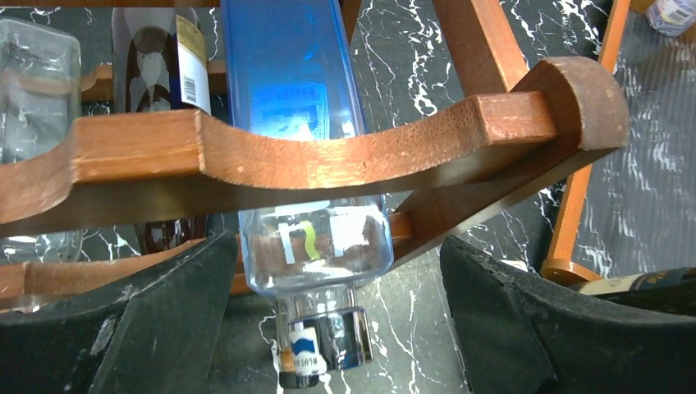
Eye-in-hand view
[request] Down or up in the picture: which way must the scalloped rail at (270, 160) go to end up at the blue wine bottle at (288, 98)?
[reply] Up
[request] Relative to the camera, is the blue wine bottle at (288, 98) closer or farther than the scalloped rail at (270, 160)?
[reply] Farther
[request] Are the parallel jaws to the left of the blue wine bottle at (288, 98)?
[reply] No
